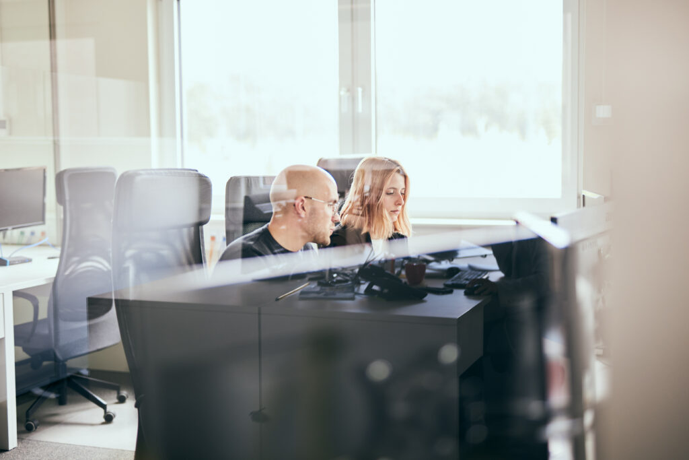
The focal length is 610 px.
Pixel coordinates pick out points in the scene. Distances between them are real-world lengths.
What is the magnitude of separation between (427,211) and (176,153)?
90cm

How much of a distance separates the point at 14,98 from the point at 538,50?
1.94 m

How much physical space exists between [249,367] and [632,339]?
111 centimetres

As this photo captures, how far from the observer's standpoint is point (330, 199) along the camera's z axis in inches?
71.8

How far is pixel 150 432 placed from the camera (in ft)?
6.72

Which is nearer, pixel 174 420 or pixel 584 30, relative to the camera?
pixel 584 30

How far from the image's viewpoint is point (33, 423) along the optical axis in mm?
2625

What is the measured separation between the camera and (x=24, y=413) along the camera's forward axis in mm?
2635

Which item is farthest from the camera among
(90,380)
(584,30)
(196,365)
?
(90,380)

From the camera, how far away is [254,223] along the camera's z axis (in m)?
1.92

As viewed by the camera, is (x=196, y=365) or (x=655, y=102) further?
(x=196, y=365)

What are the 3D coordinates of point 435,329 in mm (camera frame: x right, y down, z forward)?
(249, 270, 1662)

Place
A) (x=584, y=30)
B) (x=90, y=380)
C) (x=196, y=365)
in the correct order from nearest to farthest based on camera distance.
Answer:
(x=584, y=30)
(x=196, y=365)
(x=90, y=380)

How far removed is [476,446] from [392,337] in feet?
1.33

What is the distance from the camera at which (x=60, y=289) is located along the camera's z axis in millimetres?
2623

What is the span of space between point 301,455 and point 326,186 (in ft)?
2.66

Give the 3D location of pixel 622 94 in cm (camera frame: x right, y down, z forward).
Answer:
(74, -36, 163)

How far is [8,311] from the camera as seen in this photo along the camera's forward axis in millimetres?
2600

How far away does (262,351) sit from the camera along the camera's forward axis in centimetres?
184

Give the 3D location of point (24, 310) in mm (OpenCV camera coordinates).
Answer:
(-1378, 348, 2623)

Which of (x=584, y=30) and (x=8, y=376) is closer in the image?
(x=584, y=30)

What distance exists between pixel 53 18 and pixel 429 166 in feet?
5.07

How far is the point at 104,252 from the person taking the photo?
2301mm
